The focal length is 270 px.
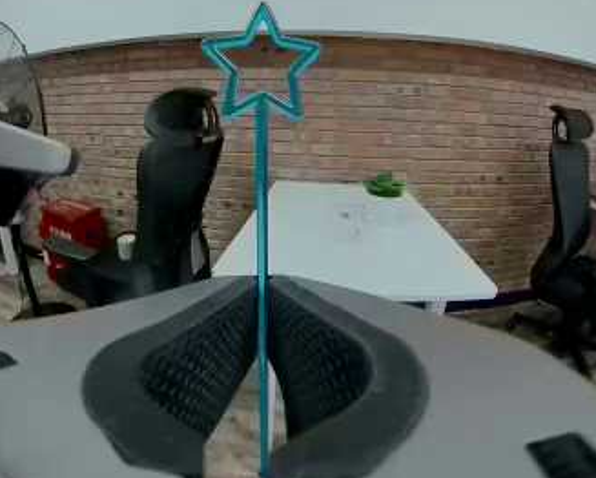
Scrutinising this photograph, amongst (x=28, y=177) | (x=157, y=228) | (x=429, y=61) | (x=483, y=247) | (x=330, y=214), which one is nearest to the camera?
(x=28, y=177)

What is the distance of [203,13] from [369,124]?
92.2 cm

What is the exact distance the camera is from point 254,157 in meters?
1.27

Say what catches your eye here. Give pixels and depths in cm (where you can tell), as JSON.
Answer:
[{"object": "outlined star", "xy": [261, 75], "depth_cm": 110.6}, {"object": "thin blue stick", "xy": [261, 230]}, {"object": "cup", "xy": [352, 219], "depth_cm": 72.4}]

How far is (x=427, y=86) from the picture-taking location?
1107 mm

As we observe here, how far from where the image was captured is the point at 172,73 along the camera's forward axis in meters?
1.10

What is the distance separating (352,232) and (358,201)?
36.9 centimetres

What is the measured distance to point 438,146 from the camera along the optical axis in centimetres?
122.7

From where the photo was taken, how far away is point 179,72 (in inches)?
43.36

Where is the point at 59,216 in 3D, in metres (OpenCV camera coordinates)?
(-1.338, -0.034, 1.258)

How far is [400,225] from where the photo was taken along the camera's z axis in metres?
0.88

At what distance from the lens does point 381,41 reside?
1.02 m

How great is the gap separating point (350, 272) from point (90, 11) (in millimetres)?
1661

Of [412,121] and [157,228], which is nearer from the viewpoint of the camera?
[157,228]

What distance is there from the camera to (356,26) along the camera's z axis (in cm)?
89.5

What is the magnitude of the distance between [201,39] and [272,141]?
630 mm

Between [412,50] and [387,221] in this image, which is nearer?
[387,221]

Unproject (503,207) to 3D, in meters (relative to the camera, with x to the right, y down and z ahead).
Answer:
(1.113, -0.101, 1.356)
